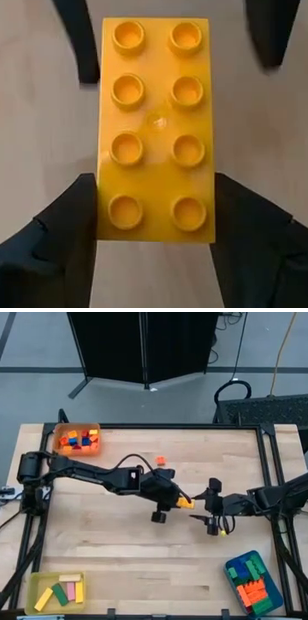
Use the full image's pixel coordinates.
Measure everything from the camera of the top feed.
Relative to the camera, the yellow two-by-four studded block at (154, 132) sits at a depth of 9.7 centimetres.
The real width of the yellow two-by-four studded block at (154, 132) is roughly 3.1 centimetres.
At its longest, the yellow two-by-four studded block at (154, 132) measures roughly 6.3 centimetres.
